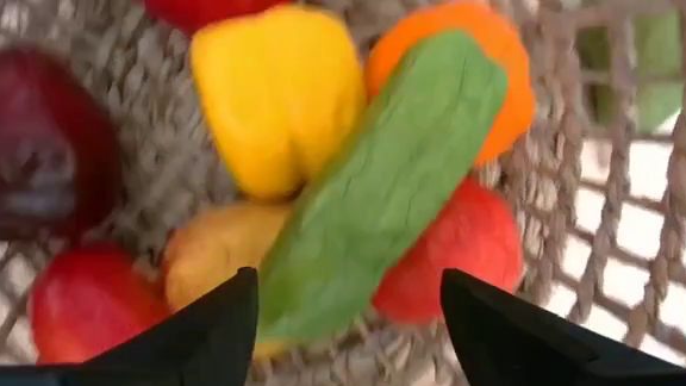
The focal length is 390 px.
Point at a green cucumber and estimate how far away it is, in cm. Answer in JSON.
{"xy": [367, 207], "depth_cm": 13.1}
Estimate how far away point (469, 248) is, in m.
0.156
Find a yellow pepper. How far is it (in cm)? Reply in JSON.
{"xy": [278, 72], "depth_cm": 15.1}
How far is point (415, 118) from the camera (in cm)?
12.8
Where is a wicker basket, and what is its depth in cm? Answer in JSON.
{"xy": [373, 380], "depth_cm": 23.6}
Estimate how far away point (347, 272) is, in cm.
13.7
